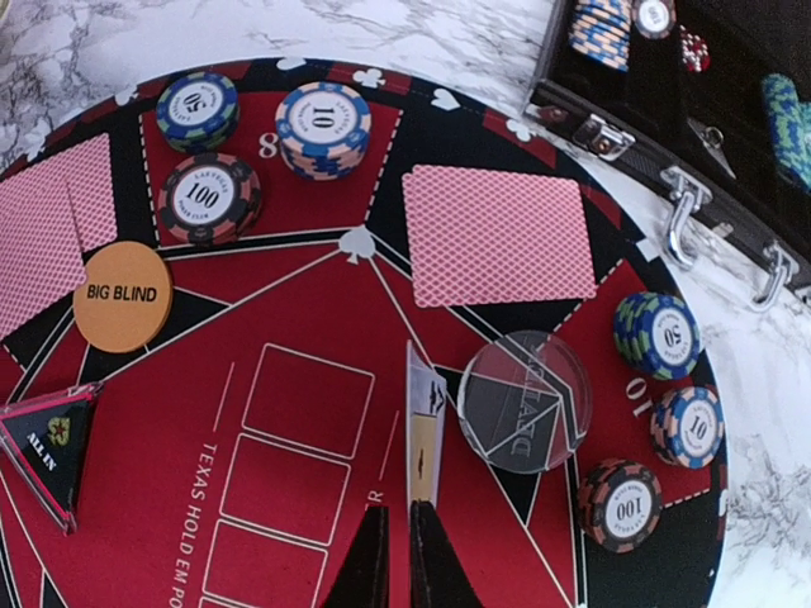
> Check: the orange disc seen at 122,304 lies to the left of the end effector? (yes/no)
Yes.
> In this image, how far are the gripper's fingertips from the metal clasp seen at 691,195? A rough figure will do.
Roughly 22 cm.
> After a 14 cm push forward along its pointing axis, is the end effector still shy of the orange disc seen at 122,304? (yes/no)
No.
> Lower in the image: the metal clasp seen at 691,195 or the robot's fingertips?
The robot's fingertips.
